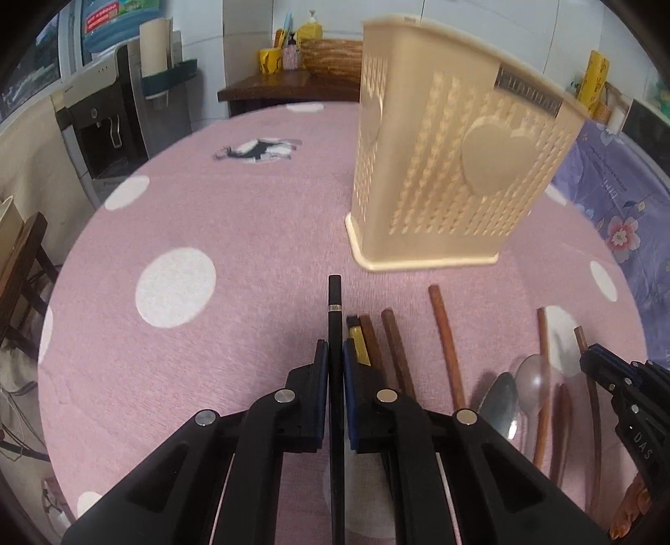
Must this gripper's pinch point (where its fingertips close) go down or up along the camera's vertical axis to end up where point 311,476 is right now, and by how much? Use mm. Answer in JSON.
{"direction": "down", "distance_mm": 63}

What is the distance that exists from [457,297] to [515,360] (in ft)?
0.22

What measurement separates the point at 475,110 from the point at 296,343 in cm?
15.5

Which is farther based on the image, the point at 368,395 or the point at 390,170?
the point at 390,170

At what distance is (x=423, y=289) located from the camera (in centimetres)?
17.4

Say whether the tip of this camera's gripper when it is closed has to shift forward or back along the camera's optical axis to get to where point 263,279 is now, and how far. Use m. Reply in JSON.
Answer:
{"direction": "forward", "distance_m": 0.038}

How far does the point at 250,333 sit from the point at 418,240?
4.78 inches

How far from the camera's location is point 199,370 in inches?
5.06

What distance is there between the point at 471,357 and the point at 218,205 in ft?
0.79

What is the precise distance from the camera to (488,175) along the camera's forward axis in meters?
0.12

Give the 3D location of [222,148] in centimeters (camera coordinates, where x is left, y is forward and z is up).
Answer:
(15.0, 28.3, 17.6)

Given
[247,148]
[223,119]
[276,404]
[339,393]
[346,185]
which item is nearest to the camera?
[276,404]

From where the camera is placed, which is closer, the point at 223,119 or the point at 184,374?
the point at 184,374

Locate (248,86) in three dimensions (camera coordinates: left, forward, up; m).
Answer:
(0.249, 0.544, 0.551)

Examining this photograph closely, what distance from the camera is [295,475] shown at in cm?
10.1

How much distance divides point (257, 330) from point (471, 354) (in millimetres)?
137

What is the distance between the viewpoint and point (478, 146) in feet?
0.33

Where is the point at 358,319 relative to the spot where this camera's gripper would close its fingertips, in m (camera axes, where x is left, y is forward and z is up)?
(-0.014, 0.021, 0.012)

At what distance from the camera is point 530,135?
9.2 cm

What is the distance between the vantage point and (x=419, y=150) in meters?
0.10

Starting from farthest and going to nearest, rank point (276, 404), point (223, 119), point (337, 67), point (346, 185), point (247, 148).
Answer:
point (223, 119) > point (337, 67) > point (247, 148) > point (346, 185) > point (276, 404)

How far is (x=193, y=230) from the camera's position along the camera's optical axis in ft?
0.63

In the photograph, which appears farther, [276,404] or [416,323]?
[416,323]

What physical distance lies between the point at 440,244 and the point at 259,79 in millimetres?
814

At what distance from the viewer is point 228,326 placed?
14.7 cm

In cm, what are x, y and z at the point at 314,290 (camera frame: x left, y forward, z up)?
(1.4, 16.7, -0.6)

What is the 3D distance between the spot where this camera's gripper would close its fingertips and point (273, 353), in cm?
3.7
